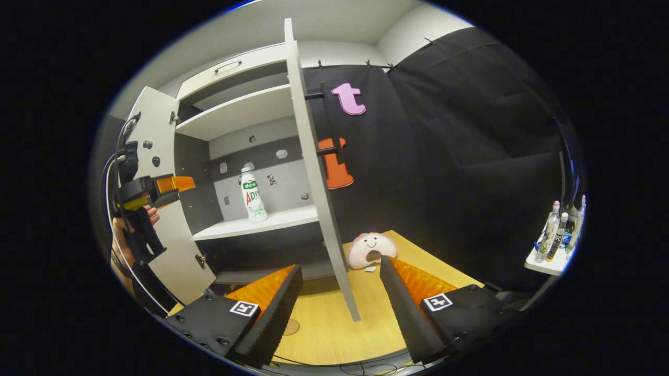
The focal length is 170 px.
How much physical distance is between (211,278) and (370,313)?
586mm

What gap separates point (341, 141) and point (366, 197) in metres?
0.382

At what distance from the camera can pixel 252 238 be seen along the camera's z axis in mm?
767

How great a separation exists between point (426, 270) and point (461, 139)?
737 millimetres

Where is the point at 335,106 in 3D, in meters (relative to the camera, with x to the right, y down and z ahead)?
(0.002, -0.577, 0.873)

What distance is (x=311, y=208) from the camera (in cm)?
60.5

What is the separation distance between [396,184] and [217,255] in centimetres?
103.0

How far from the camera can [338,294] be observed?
0.527 metres

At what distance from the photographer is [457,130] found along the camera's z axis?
2.145 ft

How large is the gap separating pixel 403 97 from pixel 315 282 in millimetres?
1340

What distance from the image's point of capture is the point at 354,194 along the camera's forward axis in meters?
0.920

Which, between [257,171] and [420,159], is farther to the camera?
[420,159]

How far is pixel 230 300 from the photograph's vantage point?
0.063 metres

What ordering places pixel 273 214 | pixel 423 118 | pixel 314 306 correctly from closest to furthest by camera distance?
pixel 314 306 < pixel 273 214 < pixel 423 118

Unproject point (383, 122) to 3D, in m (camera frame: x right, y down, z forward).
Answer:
(0.294, -0.486, 0.912)

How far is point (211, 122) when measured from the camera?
45.5 cm

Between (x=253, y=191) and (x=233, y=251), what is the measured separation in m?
0.437

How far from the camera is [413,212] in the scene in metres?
0.976

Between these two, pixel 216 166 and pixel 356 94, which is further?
pixel 356 94

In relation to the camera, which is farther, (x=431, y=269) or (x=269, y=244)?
(x=269, y=244)

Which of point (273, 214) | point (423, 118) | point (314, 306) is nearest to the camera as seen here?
point (314, 306)

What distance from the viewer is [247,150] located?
704mm

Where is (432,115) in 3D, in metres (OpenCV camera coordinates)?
(0.572, -0.516, 0.763)
